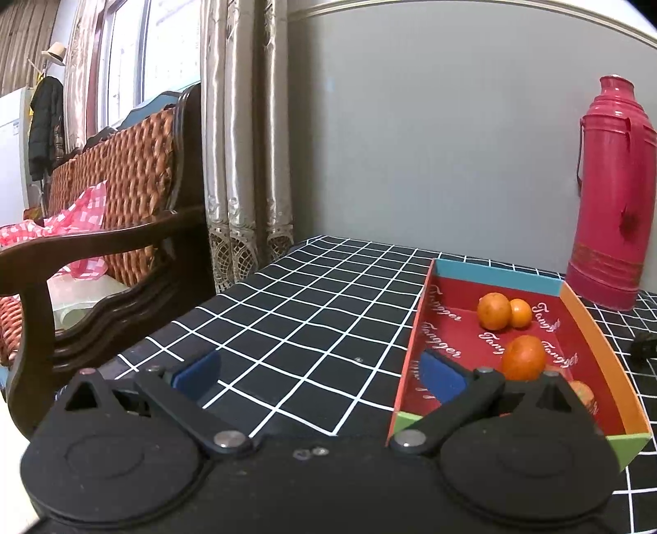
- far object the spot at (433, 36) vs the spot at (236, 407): The spot at (433, 36)
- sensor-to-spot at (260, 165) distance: 578mm
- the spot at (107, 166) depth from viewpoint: 832mm
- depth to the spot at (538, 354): 189mm
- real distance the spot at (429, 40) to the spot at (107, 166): 1045mm
